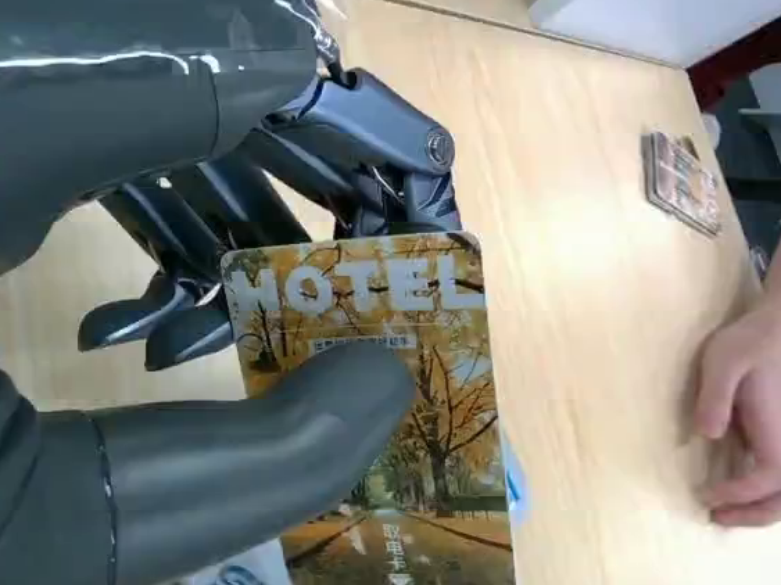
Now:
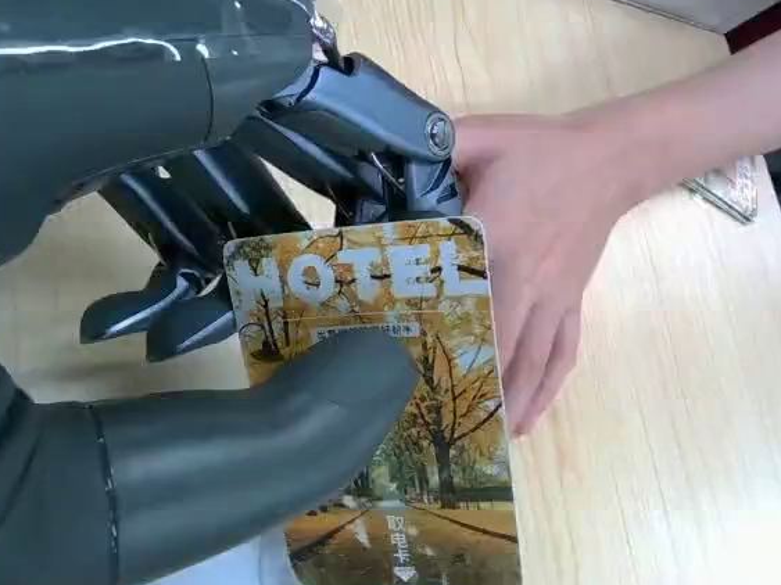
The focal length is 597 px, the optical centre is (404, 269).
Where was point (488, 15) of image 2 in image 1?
[499, 75]
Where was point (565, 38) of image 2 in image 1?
[559, 88]
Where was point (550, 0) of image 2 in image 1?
[545, 55]
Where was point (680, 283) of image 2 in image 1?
[661, 296]
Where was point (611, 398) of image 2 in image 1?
[613, 398]
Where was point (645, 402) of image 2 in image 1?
[640, 400]
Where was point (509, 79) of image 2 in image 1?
[518, 130]
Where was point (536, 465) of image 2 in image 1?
[560, 457]
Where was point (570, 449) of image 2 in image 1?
[585, 443]
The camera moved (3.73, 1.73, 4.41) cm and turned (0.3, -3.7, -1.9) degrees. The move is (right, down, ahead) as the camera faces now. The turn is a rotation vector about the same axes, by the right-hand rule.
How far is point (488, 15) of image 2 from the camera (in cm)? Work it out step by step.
In image 1: (499, 75)
Lens distortion: small
Without the rotation = (499, 75) rotated by (-0.3, 3.7, 1.9) degrees = (545, 80)
Parallax in y = 80 - 15 = 65 px
Pixels from centre = 80 - 269 = -189 px
Depth = (focal length * move down - pixels from centre * move ahead) / parallax = (597 * 1.73 - (-189) * 4.41) / 65 = (1032.81 - (-833.49)) / 65 = 1866.3 / 65 = 28.7 cm
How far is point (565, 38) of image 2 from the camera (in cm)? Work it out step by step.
In image 1: (559, 88)
Lens distortion: small
Without the rotation = (559, 88) rotated by (-0.3, 3.7, 1.9) degrees = (607, 94)
Parallax in y = 94 - 38 = 56 px
Pixels from centre = 94 - 269 = -175 px
Depth = (focal length * move down - pixels from centre * move ahead) / parallax = (597 * 1.73 - (-175) * 4.41) / 56 = (1032.81 - (-771.75)) / 56 = 1804.56 / 56 = 32.2 cm
